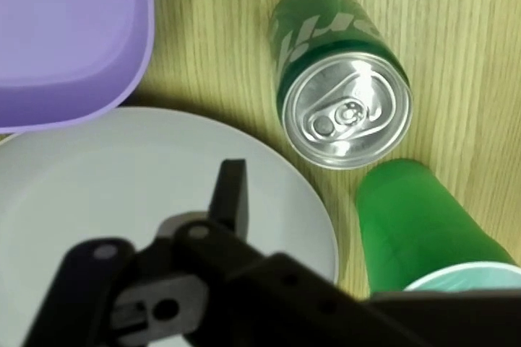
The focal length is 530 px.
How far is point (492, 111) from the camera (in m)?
0.340
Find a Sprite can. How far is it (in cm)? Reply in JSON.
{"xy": [341, 90], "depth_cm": 20.8}
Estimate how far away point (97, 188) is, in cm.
34.3
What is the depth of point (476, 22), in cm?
31.1
